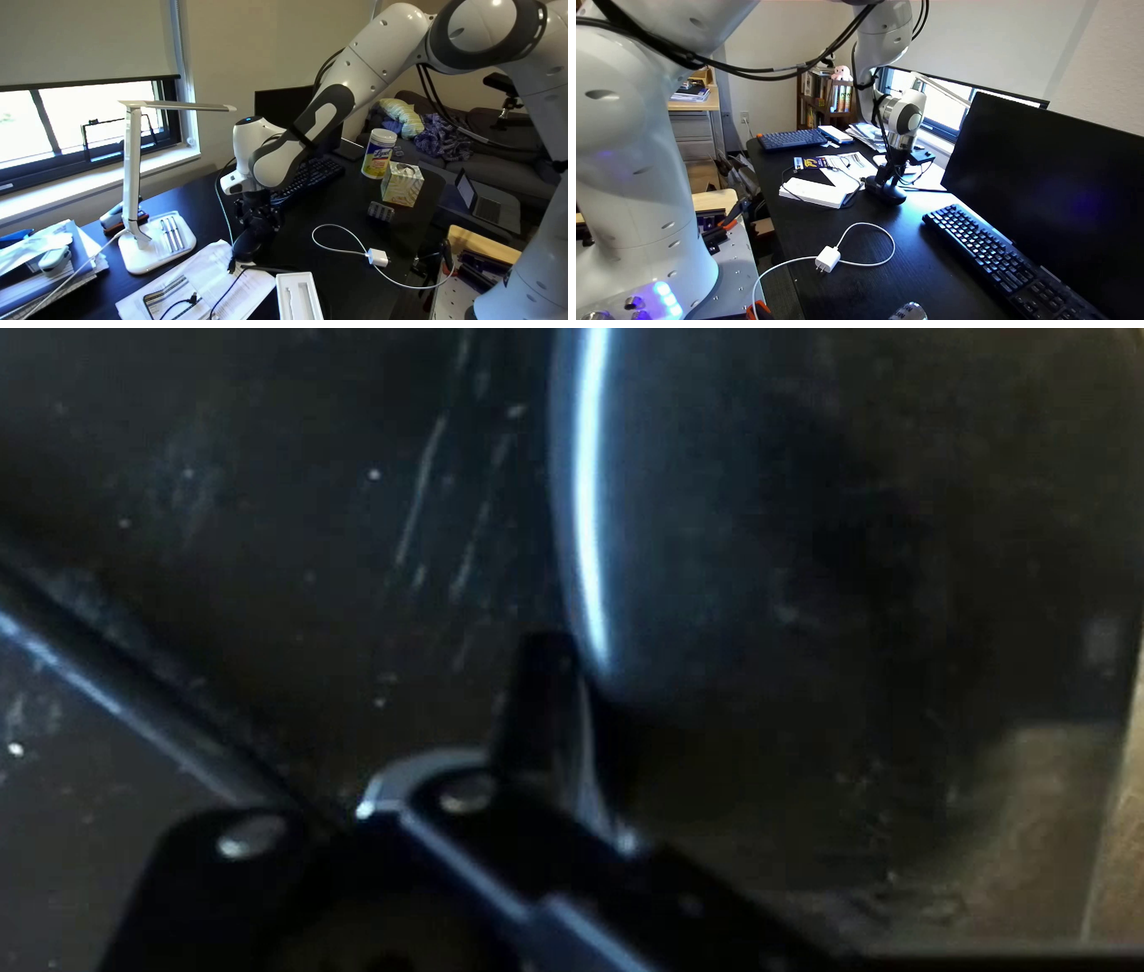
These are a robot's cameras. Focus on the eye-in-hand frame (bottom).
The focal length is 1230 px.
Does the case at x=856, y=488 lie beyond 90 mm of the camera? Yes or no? yes
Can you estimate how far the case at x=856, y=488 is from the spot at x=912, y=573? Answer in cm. Close to 1.3 cm.
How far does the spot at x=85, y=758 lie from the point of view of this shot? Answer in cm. It's 18.6 cm away.
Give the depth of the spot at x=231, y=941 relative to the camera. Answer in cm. 9.9 cm.
